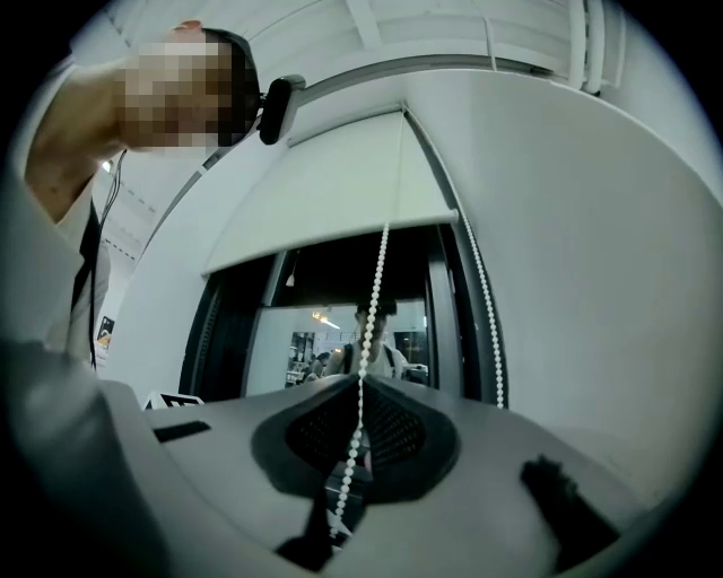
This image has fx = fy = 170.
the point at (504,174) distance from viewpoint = 12.6 cm.
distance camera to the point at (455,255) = 26.4 cm.
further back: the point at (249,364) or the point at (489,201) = The point at (249,364).
